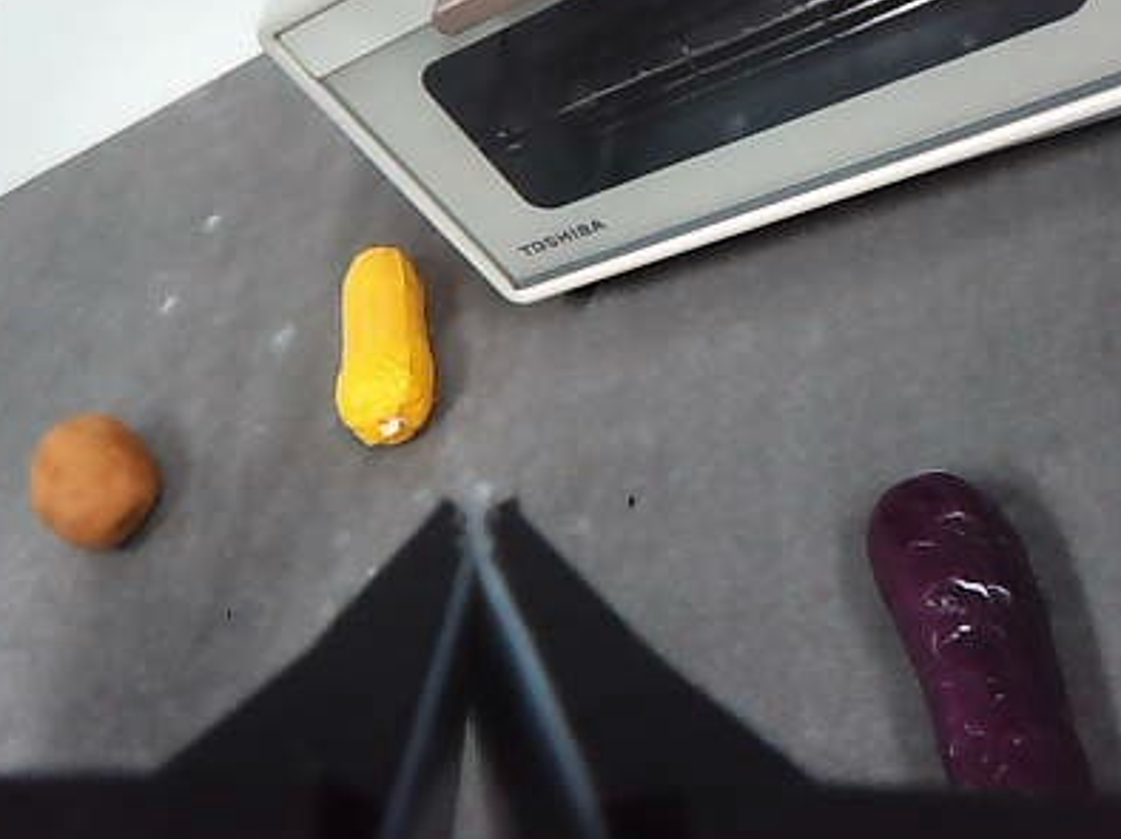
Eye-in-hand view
In reality, the potato at pixel [95, 482] is 74 mm wide.
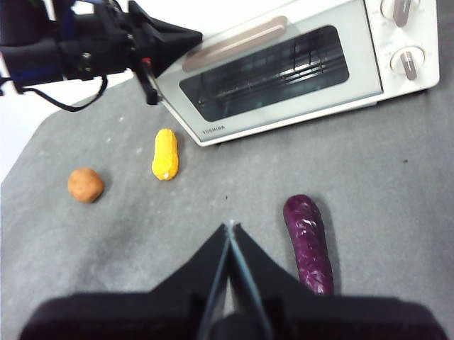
In reality, the orange-brown potato at pixel [86, 184] is 73 mm wide.
